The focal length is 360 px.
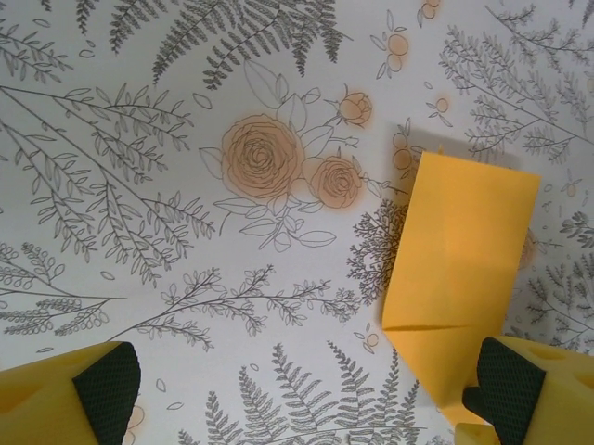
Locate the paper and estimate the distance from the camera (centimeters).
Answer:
(464, 251), 21.1 centimeters

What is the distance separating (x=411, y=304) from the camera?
0.206 meters

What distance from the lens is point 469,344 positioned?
22.5 centimetres

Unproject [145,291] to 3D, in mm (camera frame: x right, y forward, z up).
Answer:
(-67, 155, -29)

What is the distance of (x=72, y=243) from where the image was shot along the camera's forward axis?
0.143 meters

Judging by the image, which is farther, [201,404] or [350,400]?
[350,400]

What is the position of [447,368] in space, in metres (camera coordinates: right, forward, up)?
(0.091, 0.222, -0.090)

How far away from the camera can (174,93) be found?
6.05 inches

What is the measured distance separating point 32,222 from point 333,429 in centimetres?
17.6

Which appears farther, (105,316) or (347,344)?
(347,344)

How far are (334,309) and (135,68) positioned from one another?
0.146 meters

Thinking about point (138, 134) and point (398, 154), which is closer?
point (138, 134)

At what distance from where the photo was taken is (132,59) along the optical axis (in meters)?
0.147

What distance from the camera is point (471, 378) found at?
0.230 m

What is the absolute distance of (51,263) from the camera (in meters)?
0.141

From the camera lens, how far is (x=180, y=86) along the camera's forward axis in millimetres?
154

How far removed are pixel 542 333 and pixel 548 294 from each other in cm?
2.9

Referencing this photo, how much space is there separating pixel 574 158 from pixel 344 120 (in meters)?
0.189
